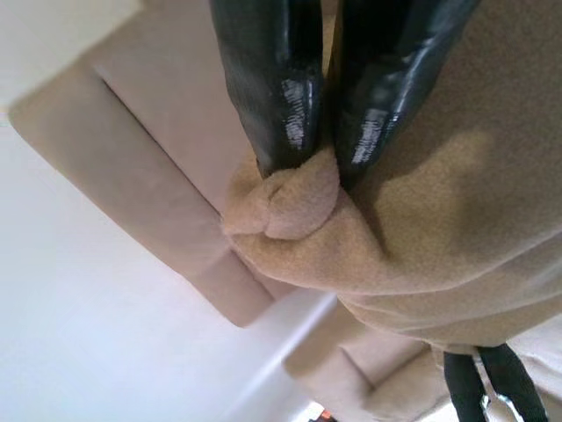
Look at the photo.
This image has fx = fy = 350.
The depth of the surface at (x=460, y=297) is 0.120 metres.
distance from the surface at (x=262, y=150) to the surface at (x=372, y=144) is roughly 0.023 metres
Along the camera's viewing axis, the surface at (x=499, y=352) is 0.169 metres out.
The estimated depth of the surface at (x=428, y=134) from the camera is 0.088 metres.
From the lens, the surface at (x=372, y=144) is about 0.072 metres away.
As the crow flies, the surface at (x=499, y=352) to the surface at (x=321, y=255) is 0.138 metres.
